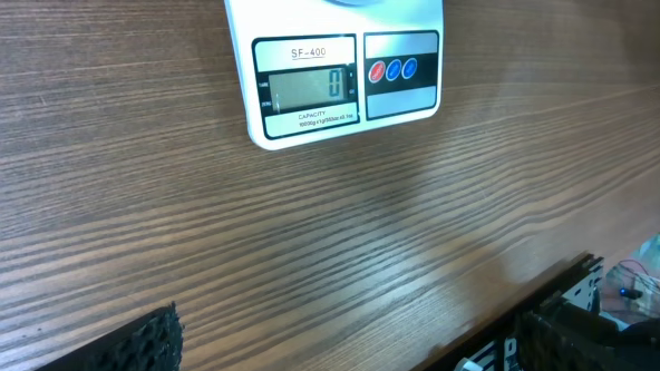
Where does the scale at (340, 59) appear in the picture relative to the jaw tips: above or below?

above

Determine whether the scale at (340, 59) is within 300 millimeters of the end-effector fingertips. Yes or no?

yes

